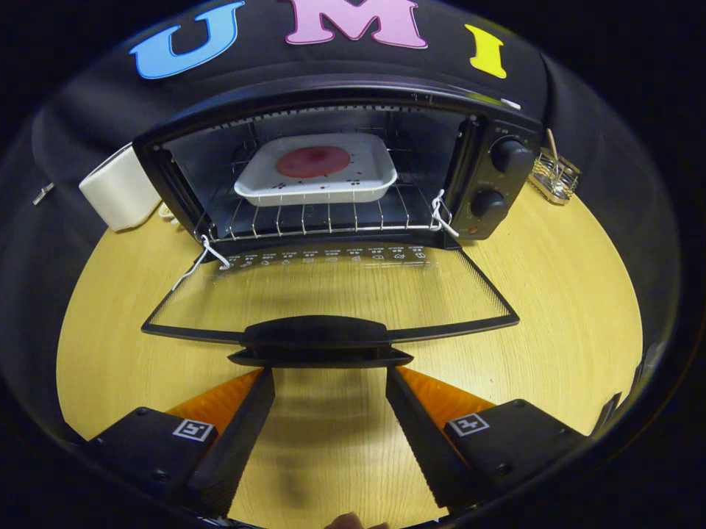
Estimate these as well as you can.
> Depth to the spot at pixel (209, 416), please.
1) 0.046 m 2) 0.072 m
2) 0.072 m
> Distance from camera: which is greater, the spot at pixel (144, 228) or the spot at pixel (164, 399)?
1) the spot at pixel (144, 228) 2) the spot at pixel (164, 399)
1) the spot at pixel (144, 228)
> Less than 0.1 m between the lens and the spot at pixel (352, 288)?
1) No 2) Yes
1) No
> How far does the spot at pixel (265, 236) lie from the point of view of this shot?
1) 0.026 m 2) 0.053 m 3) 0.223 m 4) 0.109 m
3) 0.223 m
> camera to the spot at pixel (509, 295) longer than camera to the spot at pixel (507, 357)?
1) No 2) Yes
2) Yes
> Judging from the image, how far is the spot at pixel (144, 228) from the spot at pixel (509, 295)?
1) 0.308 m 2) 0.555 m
2) 0.555 m
